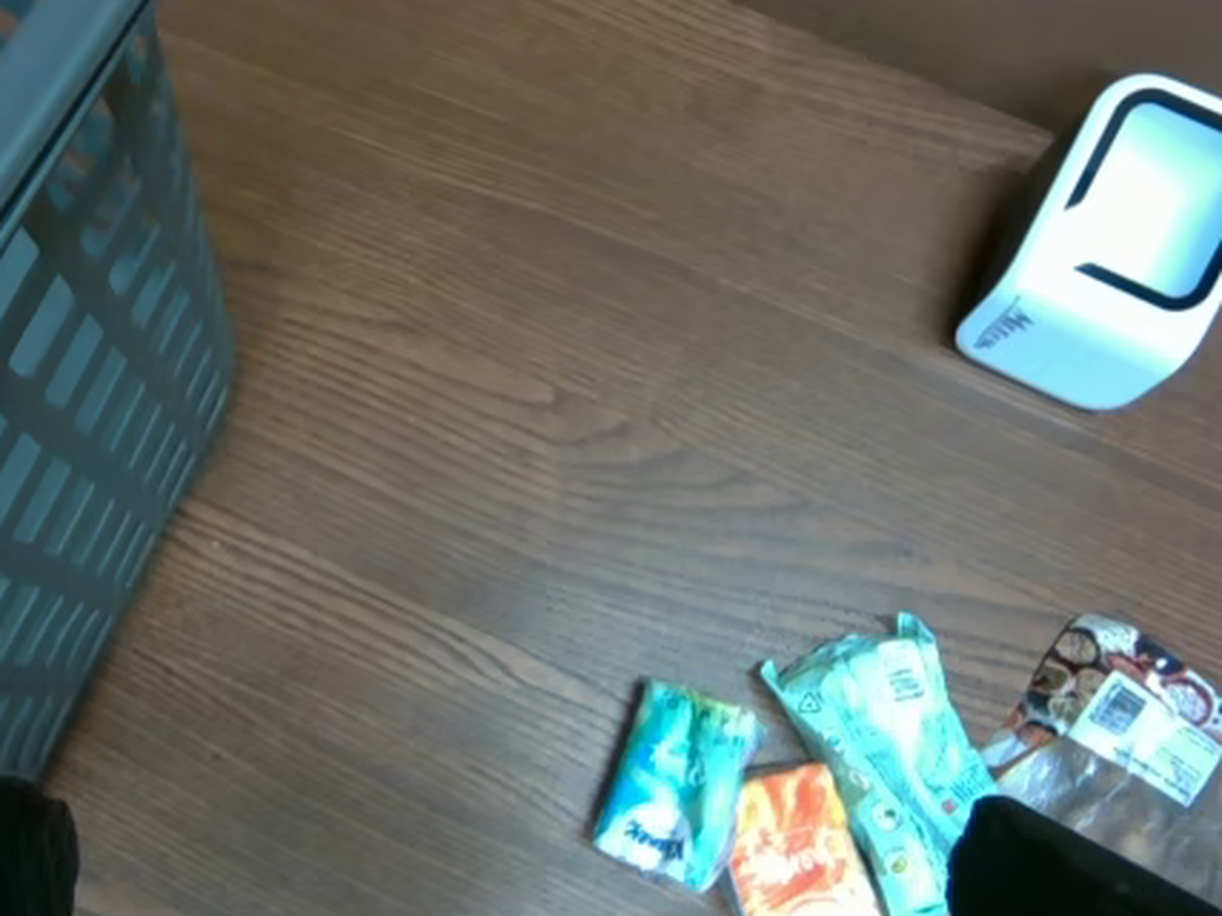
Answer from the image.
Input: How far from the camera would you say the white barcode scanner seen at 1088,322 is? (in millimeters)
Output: 411 millimeters.
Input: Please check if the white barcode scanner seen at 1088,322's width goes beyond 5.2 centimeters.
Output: Yes.
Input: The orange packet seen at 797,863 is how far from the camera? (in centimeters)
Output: 38.0 centimeters.
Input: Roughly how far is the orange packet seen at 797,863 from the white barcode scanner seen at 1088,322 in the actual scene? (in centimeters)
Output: 27.0 centimeters.
